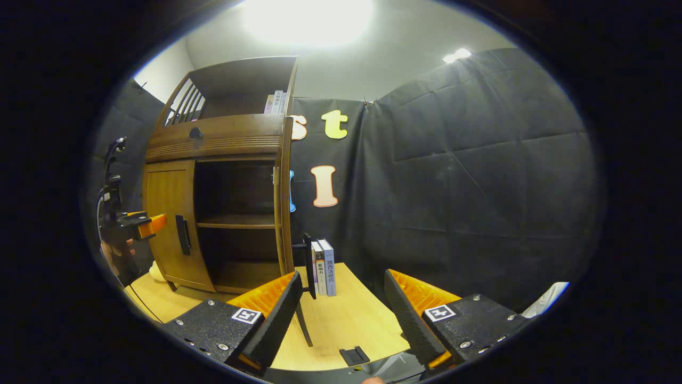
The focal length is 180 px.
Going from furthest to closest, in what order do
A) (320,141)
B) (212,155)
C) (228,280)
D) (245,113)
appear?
(320,141)
(245,113)
(228,280)
(212,155)

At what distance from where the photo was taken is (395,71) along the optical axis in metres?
1.219

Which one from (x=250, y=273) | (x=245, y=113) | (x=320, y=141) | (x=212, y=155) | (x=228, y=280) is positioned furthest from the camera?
(x=320, y=141)

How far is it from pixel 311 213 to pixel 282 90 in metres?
0.919

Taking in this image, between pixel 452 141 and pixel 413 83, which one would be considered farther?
pixel 413 83

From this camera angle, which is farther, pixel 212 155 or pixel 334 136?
pixel 334 136

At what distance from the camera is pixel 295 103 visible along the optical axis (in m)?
1.183

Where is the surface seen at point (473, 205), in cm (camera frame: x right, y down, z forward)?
(45.0, 3.5, 46.0)

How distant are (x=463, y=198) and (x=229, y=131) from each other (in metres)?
0.817

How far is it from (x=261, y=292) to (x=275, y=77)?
931 millimetres

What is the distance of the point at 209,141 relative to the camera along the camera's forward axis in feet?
1.258

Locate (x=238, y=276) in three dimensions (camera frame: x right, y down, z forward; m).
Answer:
(-0.425, 0.371, 0.535)

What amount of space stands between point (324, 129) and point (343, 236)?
0.937 meters

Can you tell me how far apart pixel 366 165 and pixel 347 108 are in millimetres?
649

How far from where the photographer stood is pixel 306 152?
1.187 metres

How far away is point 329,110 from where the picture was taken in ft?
4.079

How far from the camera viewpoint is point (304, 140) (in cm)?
118.8

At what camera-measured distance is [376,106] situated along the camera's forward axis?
108.8 centimetres

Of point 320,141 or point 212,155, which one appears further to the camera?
point 320,141

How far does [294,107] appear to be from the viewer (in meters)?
1.179

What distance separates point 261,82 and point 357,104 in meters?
0.889

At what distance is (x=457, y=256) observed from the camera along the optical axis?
0.483 metres

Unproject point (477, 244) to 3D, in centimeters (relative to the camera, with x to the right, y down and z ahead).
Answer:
(45.5, 18.6, 42.5)
